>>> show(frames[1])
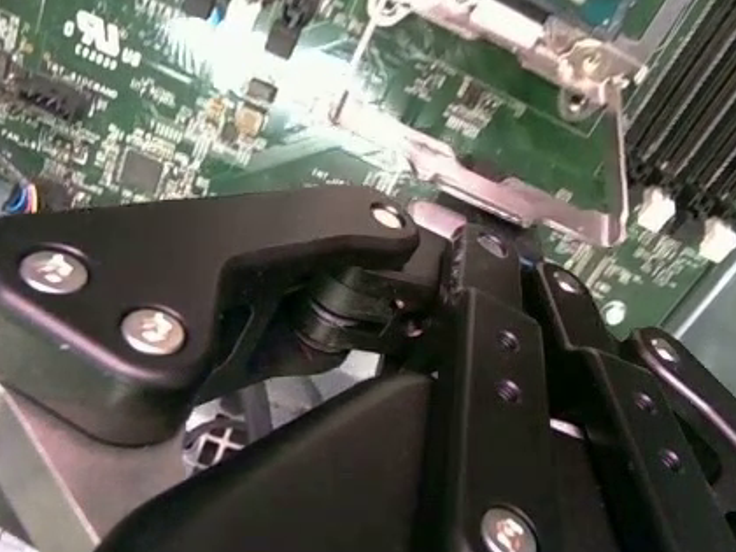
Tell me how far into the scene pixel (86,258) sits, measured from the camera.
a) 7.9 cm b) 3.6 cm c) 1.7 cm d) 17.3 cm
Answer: a) 7.9 cm
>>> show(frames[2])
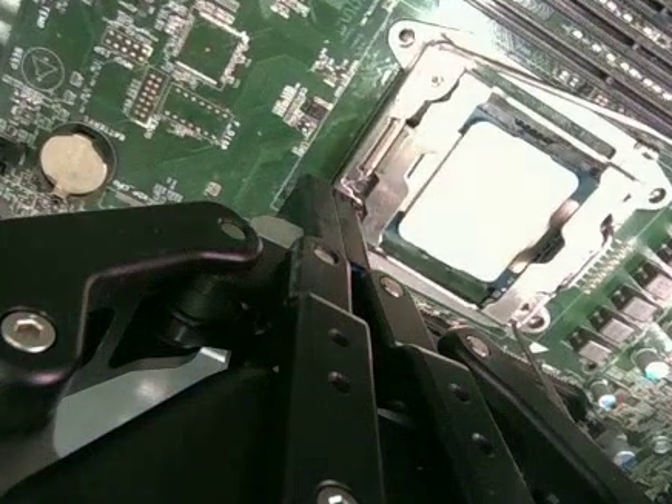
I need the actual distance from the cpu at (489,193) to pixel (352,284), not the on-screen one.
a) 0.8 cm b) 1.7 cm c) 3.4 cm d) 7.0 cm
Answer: d) 7.0 cm
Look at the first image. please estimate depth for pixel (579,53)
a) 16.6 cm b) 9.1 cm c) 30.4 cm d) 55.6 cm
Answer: a) 16.6 cm
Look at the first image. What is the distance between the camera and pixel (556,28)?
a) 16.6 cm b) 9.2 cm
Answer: a) 16.6 cm
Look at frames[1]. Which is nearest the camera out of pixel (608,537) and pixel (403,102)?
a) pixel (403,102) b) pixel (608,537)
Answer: b) pixel (608,537)
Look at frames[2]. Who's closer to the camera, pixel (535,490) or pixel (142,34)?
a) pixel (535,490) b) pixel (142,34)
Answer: a) pixel (535,490)
